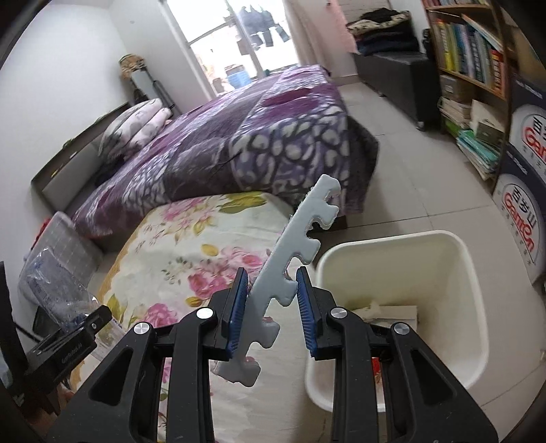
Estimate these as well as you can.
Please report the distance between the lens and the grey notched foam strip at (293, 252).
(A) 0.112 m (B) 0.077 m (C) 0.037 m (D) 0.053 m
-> (A) 0.112 m
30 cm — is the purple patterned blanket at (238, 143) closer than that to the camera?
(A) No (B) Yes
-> (A) No
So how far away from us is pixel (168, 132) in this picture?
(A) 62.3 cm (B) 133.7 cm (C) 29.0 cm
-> (B) 133.7 cm
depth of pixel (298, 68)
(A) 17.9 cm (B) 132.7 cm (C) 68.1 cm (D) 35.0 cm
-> (B) 132.7 cm
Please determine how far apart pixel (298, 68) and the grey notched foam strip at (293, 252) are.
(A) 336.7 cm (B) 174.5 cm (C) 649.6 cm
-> (B) 174.5 cm
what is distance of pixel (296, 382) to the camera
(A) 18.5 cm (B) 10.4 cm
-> (A) 18.5 cm
